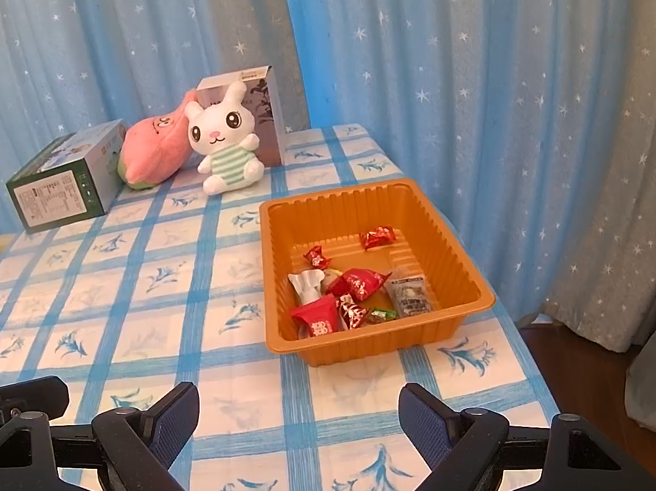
Which horizontal direction does the orange tray seen at x=333, y=217 take toward the white bunny plush seen at x=222, y=128 in this image, right or left?
a: left
b: right
a
What depth direction, closer to the camera or farther from it, takes the pink plush seen at x=156, y=143 to the glossy red snack packet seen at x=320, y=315?
a: farther
b: closer
b
The glossy red snack packet stays put; to reach it, must the white bunny plush seen at x=222, y=128 move farther from the camera or closer to it?
a: farther
b: closer
b
